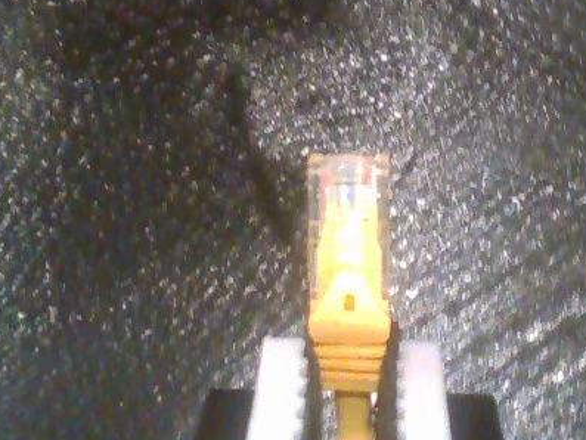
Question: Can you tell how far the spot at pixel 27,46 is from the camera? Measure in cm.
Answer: The spot at pixel 27,46 is at a depth of 36.9 centimetres.

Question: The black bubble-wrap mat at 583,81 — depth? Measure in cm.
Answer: The black bubble-wrap mat at 583,81 is at a depth of 37.3 centimetres.

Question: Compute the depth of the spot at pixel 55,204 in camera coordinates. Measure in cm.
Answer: Seen from the camera, the spot at pixel 55,204 lies at a depth of 37.3 centimetres.

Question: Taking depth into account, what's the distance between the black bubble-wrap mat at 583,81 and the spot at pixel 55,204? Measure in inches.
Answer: In the real scene, the black bubble-wrap mat at 583,81 and the spot at pixel 55,204 are separated by 8.9 inches, point to point.

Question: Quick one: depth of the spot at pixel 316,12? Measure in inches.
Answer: The estimated depth of the spot at pixel 316,12 from the camera is 14.5 inches.

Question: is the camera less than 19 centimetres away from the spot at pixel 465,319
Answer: No.

